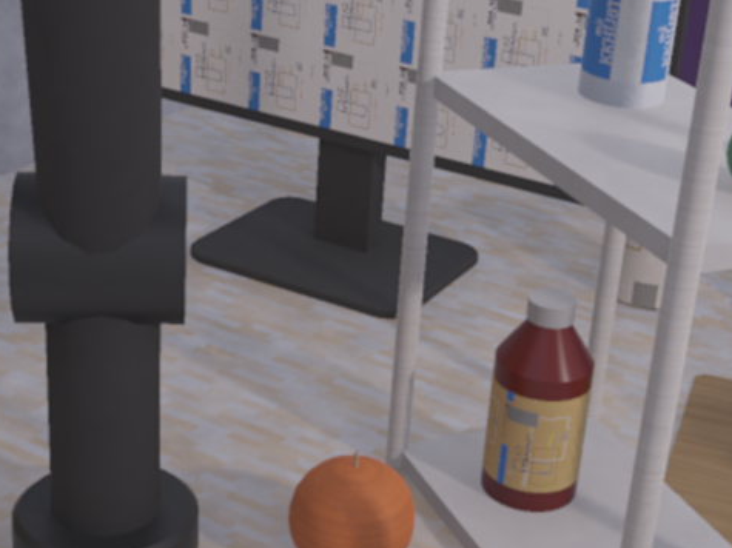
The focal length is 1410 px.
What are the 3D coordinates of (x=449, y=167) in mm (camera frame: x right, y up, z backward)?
(69, 89, -1170)

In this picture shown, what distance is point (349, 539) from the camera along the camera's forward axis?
0.80 metres

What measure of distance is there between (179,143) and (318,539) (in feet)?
2.55

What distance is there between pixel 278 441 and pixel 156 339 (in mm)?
219

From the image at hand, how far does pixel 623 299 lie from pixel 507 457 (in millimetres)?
363

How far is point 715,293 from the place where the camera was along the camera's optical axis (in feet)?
4.09

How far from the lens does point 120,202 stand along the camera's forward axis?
70.8cm

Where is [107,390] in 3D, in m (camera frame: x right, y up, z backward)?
(-0.140, -0.063, -0.770)

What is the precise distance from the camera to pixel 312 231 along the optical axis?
50.82 inches

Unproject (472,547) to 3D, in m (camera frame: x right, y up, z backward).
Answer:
(0.065, -0.167, -0.863)

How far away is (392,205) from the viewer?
1.39 m

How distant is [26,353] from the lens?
107.1 centimetres

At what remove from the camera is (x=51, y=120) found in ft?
2.21

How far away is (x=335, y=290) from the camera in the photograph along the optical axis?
1.18m

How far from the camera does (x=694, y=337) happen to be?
116.4cm
